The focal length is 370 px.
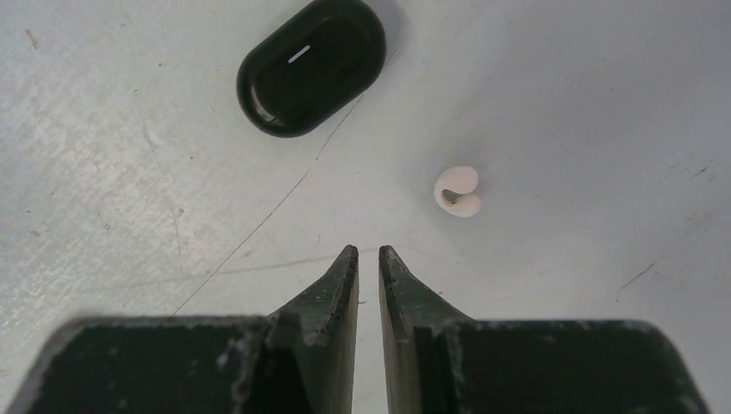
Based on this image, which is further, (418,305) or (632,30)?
(632,30)

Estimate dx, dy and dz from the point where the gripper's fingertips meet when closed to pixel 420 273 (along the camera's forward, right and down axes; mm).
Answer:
(64, 30, 20)

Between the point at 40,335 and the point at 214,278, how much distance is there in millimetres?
101

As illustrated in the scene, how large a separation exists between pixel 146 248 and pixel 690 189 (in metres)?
0.304

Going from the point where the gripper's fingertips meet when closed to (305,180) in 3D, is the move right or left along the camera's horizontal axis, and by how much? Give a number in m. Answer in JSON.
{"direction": "left", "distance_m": 0.031}

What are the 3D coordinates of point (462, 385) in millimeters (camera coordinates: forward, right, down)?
(33, 8, 16)

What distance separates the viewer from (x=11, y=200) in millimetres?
172

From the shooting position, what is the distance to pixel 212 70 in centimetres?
16.2

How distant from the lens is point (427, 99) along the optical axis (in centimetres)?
17.7

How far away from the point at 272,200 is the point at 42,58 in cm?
11.0

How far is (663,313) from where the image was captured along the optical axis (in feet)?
0.816

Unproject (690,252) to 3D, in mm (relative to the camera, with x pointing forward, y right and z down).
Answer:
(232, 203, 28)

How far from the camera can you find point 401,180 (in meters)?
0.191

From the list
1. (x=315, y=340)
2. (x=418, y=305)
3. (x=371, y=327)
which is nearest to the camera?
(x=315, y=340)

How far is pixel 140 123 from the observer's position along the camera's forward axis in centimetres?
16.6

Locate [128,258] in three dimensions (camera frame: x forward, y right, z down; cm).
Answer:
(18.9, -12.4, 2.6)

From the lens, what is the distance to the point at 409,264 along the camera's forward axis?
21.0 cm

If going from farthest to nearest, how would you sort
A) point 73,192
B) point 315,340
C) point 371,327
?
point 371,327 > point 73,192 > point 315,340

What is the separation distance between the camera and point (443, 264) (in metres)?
0.213

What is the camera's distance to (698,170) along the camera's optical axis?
210 millimetres

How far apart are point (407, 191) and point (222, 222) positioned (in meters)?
0.096

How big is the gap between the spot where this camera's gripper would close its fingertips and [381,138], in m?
0.061

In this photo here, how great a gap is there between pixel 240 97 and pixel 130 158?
6.6 cm

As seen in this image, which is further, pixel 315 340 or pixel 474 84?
pixel 474 84

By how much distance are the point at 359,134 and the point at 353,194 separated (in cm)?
3.1

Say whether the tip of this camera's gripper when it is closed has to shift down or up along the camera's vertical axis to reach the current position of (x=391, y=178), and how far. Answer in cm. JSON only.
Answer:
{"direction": "up", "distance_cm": 3.3}

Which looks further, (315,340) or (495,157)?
(495,157)
